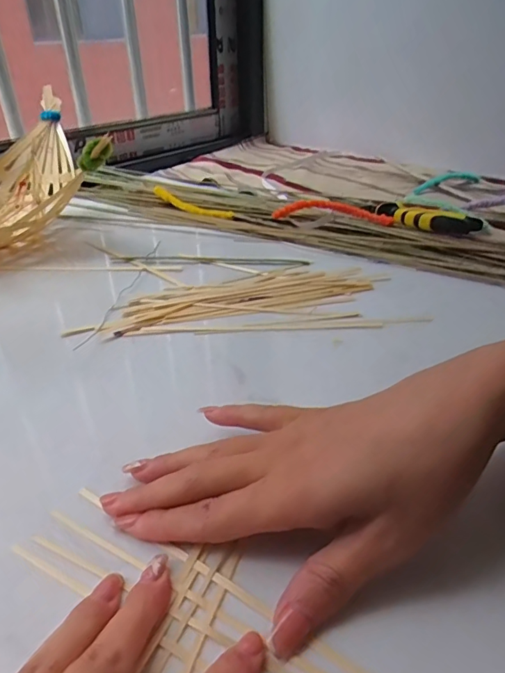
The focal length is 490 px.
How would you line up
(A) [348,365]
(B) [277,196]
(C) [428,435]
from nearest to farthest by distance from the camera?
(C) [428,435] < (A) [348,365] < (B) [277,196]

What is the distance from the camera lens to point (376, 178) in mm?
656

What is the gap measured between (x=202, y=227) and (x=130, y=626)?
0.418m

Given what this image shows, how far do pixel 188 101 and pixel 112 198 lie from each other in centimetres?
38.0

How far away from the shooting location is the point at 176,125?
2.542ft

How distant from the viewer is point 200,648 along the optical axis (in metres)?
0.173

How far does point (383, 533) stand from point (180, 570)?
8.4 centimetres

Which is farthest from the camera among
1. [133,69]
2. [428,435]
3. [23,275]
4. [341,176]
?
[133,69]

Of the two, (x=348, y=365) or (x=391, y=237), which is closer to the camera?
(x=348, y=365)

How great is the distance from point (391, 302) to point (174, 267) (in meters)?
0.192

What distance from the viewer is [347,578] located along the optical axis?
176 mm

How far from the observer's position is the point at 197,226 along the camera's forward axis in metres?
0.529

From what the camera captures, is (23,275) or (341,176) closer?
(23,275)

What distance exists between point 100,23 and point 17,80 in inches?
6.47

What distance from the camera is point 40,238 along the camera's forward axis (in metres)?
0.519

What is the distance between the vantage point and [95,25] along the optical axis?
0.758 m

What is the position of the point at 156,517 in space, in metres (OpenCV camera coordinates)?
(-0.041, 0.077, 0.207)

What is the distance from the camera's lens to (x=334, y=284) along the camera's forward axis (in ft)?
1.329

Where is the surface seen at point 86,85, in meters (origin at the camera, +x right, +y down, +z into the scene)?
(-0.257, -0.390, 0.756)

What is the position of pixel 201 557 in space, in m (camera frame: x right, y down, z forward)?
(-0.021, 0.092, 0.202)

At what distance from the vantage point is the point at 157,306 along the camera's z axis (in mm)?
376

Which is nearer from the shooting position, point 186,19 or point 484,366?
point 484,366

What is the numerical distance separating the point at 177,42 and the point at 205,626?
90.4cm
